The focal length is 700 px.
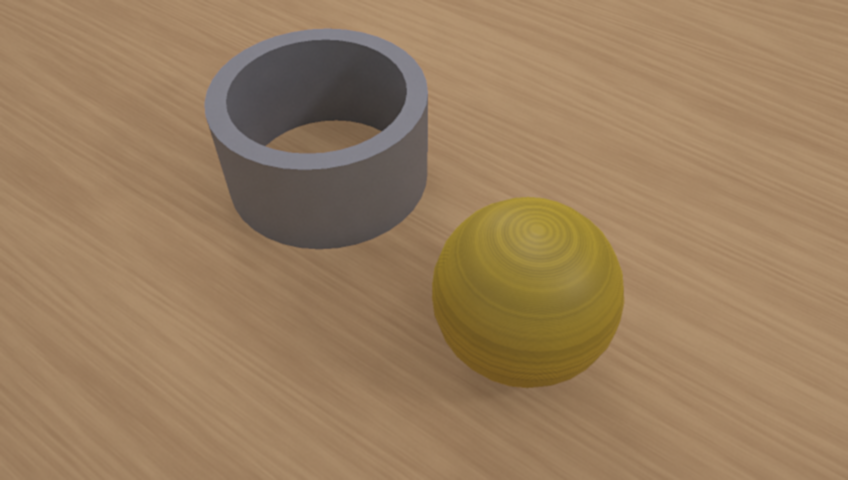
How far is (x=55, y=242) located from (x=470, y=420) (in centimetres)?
19.6

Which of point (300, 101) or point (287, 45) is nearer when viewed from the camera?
point (287, 45)

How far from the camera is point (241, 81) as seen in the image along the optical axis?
1.008 ft

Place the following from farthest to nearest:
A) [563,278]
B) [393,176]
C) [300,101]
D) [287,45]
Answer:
[300,101]
[287,45]
[393,176]
[563,278]

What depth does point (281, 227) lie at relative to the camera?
0.965ft

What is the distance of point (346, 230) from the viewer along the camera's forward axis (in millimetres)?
294

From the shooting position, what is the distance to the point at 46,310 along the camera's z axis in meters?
0.281

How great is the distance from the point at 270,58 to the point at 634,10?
0.753 ft

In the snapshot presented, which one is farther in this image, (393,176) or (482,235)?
(393,176)

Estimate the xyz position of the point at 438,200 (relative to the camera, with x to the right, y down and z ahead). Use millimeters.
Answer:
(7, -18, 320)

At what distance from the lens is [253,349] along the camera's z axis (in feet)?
0.884

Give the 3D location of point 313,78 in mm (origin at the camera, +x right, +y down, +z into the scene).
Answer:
(-53, -77, 334)

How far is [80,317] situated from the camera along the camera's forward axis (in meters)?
0.279

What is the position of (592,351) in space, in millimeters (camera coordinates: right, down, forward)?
(54, 36, 224)

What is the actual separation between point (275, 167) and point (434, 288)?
7.9 cm

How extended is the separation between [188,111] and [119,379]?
15.5 cm

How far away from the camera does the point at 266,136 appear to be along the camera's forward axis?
0.341m

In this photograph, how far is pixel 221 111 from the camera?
286 millimetres

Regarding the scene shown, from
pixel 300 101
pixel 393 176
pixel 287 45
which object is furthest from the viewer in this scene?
pixel 300 101

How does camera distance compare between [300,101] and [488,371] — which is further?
[300,101]

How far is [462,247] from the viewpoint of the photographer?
0.228 metres

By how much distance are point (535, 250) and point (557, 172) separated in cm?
12.4

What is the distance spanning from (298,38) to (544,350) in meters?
0.189
